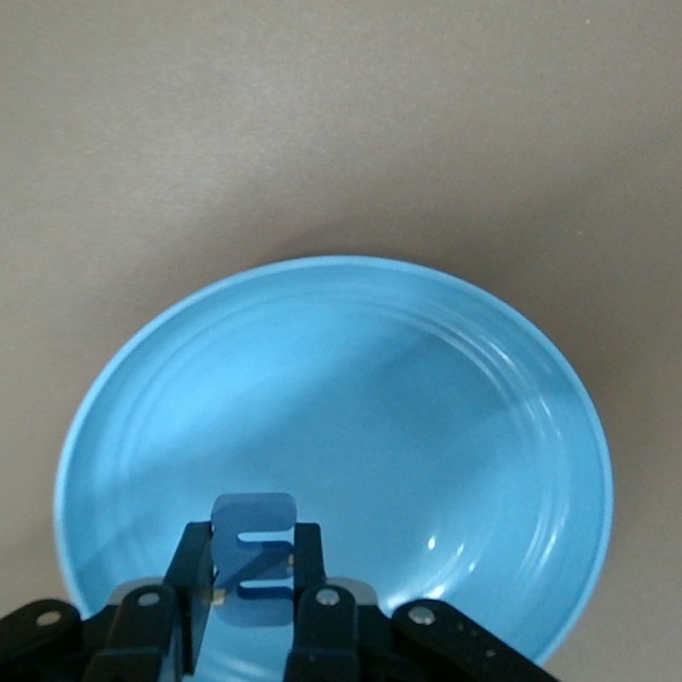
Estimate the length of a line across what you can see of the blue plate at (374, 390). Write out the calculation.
True span ≈ 18.3 cm
Edges: (74, 420), (610, 475)
Span in the image = √((610 - 74)² + (475 - 420)²) = 539 px
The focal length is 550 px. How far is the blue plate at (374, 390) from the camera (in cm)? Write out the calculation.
Depth = focal length × true span / span in the image = 550 × 18.3 / 539 = 18.7 cm
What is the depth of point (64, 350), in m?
0.203
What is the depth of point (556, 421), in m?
0.193
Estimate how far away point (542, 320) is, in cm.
20.1
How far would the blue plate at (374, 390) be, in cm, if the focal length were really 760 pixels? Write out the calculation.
Depth = focal length × true span / span in the image = 760 × 18.3 / 539 = 25.8 cm
